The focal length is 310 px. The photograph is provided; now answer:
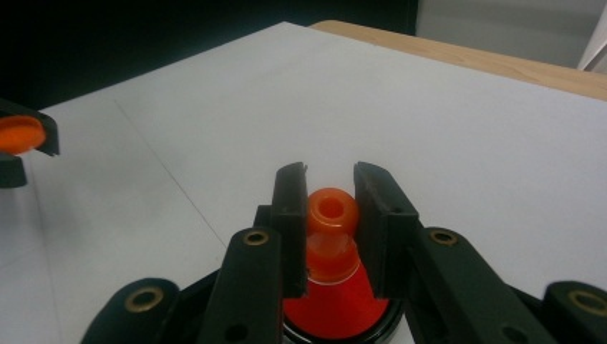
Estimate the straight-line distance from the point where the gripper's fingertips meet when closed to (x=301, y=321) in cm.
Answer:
6.6

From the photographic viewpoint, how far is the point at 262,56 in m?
0.414

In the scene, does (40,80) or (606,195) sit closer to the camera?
(606,195)

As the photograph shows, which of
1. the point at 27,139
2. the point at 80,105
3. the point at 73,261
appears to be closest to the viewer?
the point at 27,139

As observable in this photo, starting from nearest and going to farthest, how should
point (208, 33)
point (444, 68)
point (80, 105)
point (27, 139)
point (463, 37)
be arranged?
point (27, 139) → point (444, 68) → point (80, 105) → point (208, 33) → point (463, 37)

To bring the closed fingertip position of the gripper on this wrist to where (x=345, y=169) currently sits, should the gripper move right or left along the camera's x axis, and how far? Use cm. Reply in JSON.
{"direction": "right", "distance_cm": 2.2}

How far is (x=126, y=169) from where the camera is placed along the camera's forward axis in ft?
0.861

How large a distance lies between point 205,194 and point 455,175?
17.7 centimetres

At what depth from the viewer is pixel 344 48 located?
1.322ft

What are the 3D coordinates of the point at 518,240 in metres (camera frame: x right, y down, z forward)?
(0.117, 0.037, 0.168)

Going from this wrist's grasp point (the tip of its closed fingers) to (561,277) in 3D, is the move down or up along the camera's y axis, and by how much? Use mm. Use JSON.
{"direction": "down", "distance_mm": 45}

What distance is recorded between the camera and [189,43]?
509 millimetres

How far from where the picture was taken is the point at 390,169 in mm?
223

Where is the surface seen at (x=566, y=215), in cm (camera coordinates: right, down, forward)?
(15.0, 2.5, 17.6)

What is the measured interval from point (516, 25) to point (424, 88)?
138.7 cm

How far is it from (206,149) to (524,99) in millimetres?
279

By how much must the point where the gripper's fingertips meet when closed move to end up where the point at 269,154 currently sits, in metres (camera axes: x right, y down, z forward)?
(-0.036, -0.021, 0.142)

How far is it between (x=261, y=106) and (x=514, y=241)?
23.9 centimetres

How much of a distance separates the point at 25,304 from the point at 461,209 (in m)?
0.260

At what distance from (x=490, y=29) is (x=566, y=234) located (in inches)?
60.97

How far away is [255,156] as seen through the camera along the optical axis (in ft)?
0.834

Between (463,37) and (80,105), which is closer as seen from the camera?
(80,105)

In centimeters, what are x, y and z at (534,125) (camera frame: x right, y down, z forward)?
(18.0, -3.6, 24.0)

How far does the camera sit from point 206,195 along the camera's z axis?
0.226 m

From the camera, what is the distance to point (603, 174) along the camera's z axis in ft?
0.639

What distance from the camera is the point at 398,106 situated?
0.284 m

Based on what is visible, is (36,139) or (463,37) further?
(463,37)
